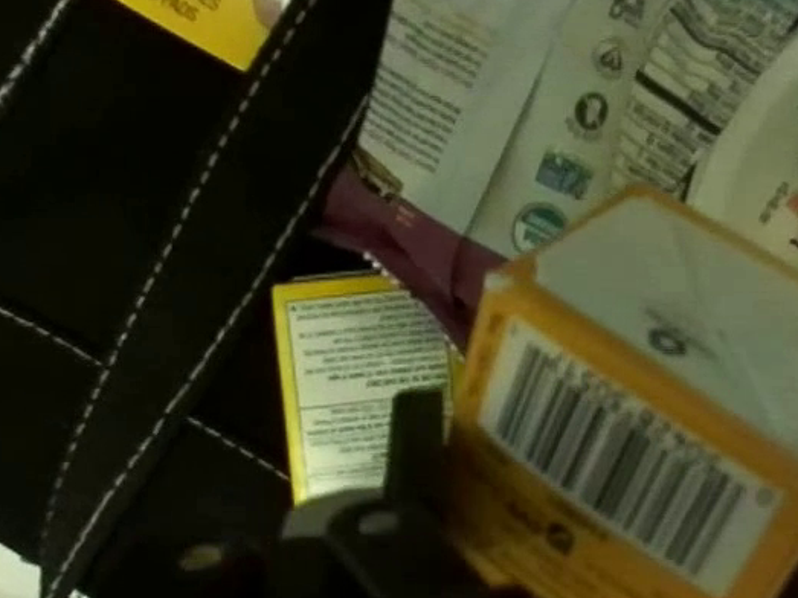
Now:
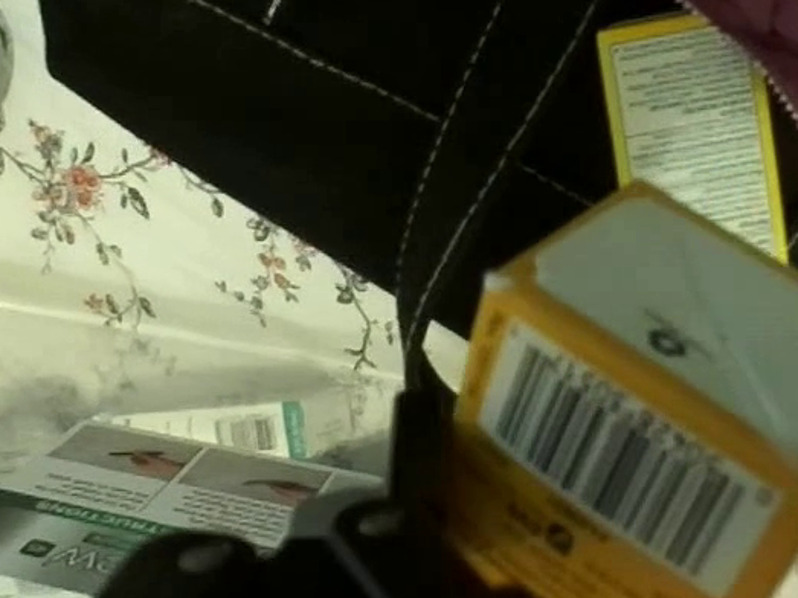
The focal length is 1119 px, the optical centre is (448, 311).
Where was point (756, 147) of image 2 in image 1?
hidden
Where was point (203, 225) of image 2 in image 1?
out of view
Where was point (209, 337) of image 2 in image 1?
out of view
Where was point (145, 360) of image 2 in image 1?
out of view
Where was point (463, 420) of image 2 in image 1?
on the gripper
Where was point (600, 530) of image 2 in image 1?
moved
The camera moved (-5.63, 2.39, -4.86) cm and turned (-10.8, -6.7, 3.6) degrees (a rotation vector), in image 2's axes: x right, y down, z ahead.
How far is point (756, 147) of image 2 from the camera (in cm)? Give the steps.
In image 1: hidden, so can't triangulate
Depth by eye ≈ 32.7 cm
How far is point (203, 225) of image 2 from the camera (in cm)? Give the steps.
In image 1: out of view, so can't triangulate
Depth by eye ≈ 50.1 cm
